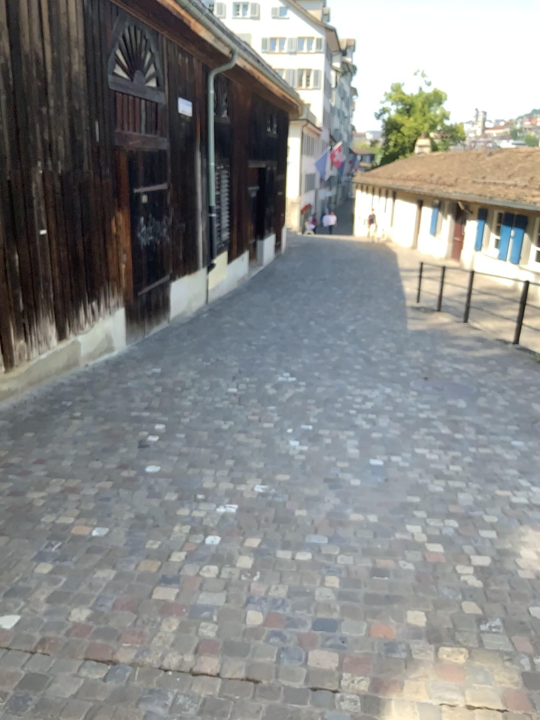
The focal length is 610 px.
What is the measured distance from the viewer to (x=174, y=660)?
7.18 ft

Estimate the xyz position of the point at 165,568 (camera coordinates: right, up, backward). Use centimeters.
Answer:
(-49, -97, -280)

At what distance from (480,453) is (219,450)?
1.93m

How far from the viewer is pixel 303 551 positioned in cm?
296

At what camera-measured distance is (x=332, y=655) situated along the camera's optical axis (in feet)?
7.28

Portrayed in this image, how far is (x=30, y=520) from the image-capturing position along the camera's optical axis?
10.6 feet

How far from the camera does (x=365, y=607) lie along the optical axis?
2.51 metres

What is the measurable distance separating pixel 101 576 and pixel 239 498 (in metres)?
1.05

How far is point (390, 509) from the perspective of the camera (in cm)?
349

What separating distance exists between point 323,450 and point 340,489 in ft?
2.37

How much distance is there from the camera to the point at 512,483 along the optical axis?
3930mm

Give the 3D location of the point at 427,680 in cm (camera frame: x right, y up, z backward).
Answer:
(54, -112, -210)

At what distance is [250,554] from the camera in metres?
2.93

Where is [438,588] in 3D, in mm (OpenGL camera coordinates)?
(740, -1016, -2680)

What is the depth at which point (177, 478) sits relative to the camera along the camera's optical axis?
3.86m

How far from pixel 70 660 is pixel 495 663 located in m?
1.53
